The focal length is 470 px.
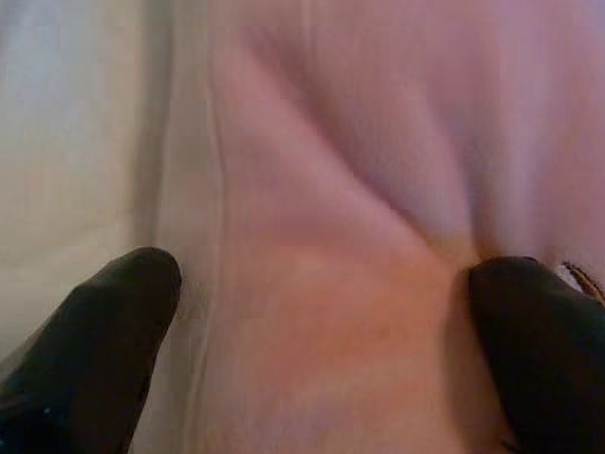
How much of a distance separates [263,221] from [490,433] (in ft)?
0.19

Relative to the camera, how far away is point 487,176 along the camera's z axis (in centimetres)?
9.5

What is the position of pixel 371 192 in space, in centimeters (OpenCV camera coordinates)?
(1.4, -0.7, 9.5)

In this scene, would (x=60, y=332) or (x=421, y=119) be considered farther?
(x=421, y=119)

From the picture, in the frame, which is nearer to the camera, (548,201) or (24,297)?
(548,201)

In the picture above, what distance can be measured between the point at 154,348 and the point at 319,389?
3.0 cm

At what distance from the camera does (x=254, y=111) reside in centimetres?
9.4

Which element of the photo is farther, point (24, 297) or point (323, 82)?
point (24, 297)

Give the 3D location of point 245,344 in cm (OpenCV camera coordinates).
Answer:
(-1.1, 2.2, 8.5)

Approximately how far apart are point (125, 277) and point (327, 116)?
0.05 meters

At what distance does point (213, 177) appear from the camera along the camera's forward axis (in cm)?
9.7

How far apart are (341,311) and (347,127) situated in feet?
0.12

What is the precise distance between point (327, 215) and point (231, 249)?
0.02m

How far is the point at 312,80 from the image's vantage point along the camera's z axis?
3.63 inches

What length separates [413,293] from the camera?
9.5cm

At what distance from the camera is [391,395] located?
0.09 metres

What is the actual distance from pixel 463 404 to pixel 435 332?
0.55 inches

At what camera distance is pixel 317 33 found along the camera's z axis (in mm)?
92

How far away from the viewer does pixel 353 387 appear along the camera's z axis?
0.08 m

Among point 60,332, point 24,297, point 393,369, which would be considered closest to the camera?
point 60,332

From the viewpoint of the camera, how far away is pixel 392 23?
0.09 metres

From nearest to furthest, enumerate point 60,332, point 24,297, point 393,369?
point 60,332 → point 393,369 → point 24,297

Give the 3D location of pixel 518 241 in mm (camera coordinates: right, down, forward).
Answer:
(44, 3, 96)
